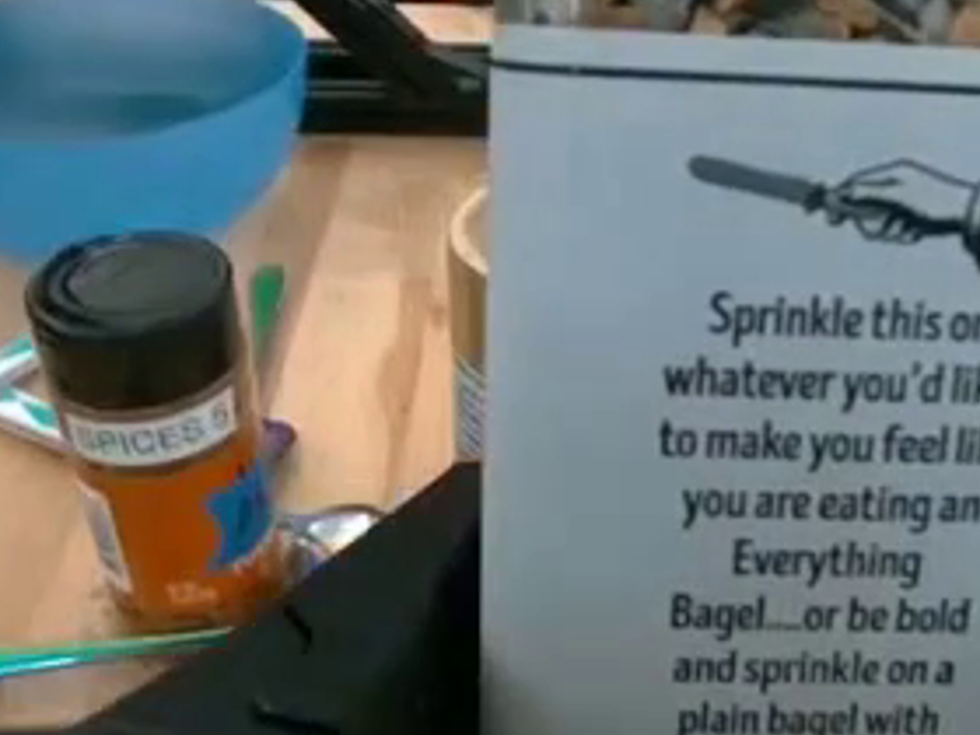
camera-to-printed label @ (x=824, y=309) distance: 68 millimetres
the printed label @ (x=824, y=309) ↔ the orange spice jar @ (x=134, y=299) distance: 213 millimetres
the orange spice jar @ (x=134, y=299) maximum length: 98 millimetres
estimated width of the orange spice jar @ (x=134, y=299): 40 millimetres
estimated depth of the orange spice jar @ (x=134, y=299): 244 millimetres
